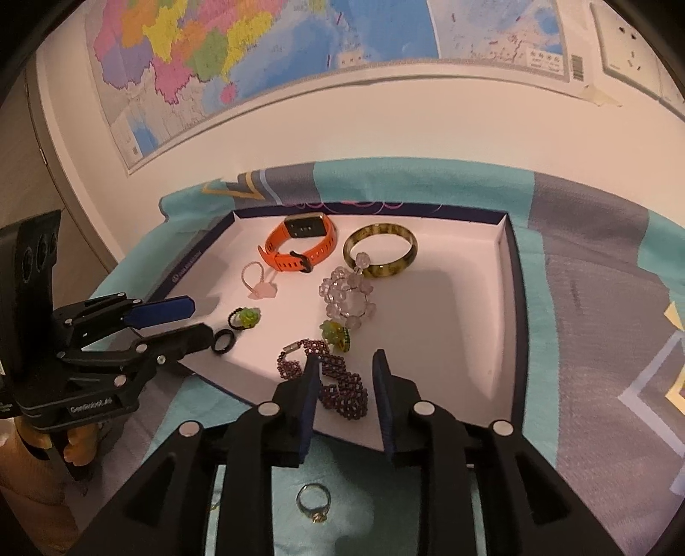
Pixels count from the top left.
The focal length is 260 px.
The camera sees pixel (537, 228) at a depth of 214 millimetres.
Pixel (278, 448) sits 66 millimetres from the camera.
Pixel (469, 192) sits 235 millimetres from the camera.
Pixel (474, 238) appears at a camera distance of 200 millimetres.
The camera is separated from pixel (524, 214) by 219 millimetres.
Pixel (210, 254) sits 270 millimetres from the camera.
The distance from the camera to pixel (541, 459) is 45 millimetres.
